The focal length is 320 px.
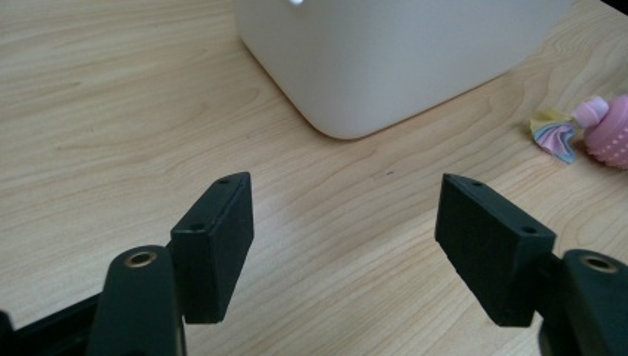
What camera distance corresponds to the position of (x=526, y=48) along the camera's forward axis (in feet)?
0.91

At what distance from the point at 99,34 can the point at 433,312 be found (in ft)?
1.07

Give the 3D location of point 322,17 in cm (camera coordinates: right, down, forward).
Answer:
(0.4, -8.2, 16.3)

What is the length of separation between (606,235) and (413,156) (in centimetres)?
14.3

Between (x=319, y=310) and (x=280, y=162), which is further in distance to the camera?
(x=280, y=162)

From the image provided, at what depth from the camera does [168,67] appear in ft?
0.84

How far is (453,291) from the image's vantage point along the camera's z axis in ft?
0.62

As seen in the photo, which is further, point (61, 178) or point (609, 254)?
point (609, 254)

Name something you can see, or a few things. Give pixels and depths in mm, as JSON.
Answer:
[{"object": "toy", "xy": [593, 129], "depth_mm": 249}]

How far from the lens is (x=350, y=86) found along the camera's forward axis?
18.8 centimetres

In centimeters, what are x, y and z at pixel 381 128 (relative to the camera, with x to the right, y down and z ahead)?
(5.0, -3.7, 23.9)

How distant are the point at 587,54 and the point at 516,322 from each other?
0.43 meters

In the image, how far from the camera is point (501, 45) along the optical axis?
24.2cm

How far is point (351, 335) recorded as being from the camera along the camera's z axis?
169mm

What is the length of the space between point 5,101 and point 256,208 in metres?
0.19

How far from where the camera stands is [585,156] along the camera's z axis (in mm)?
266

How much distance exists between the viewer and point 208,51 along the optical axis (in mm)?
274

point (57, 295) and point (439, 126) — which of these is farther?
point (439, 126)
